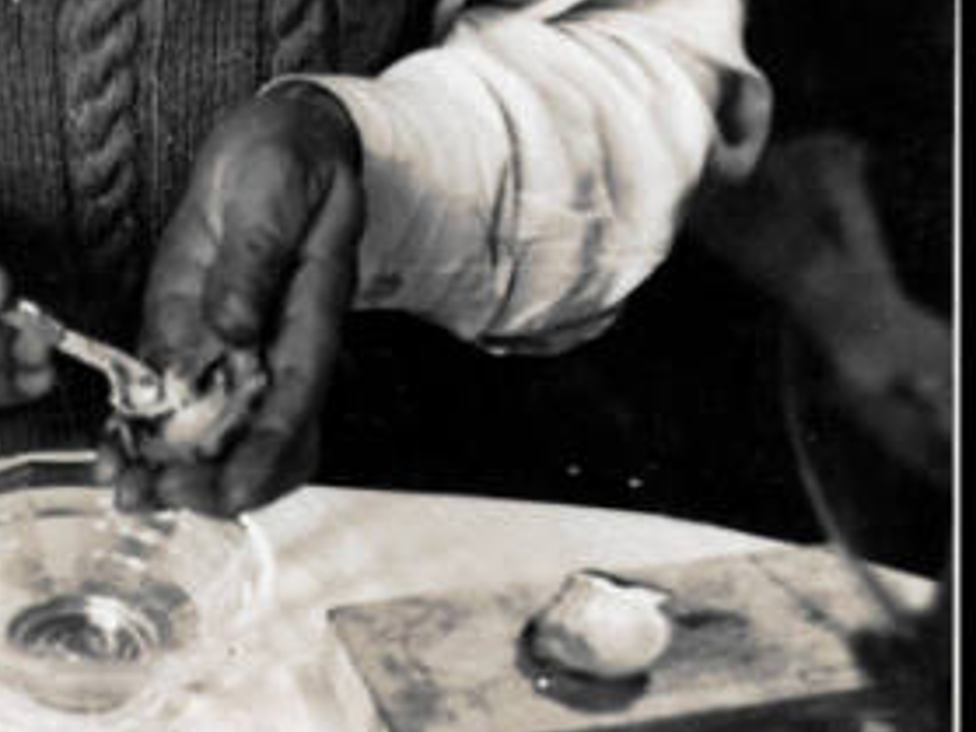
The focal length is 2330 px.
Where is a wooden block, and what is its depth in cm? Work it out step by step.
Pixel: (498, 716)
Edges: (344, 716), (911, 597)
Size in pixels = sqrt((911 - 344)**2 + (716 - 597)**2) = 579 px
True size ~ 19.5 cm
Depth = focal length * true size / size in pixels = 2330 * 19.5 / 579 = 78.5 cm
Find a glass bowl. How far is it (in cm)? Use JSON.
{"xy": [78, 583], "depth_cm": 81.2}
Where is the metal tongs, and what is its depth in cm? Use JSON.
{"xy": [75, 344], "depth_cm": 78.8}
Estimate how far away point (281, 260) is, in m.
0.788
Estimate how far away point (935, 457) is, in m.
0.814
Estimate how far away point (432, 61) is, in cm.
81.4
